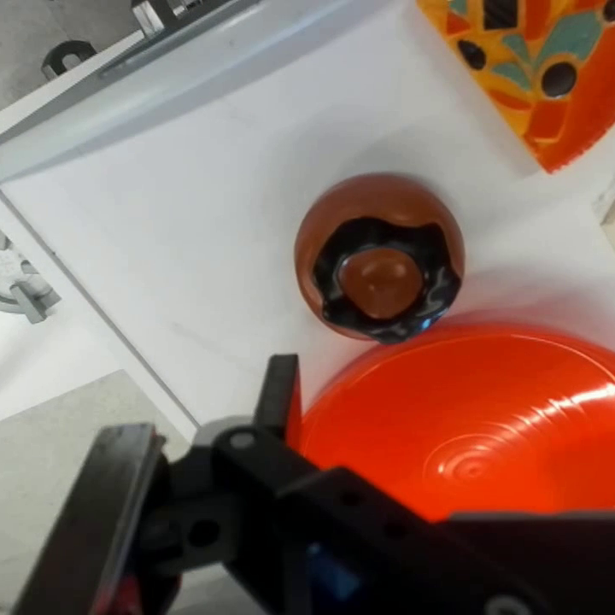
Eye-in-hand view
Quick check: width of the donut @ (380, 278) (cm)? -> 5.8
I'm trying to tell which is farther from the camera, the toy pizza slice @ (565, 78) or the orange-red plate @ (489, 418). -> orange-red plate
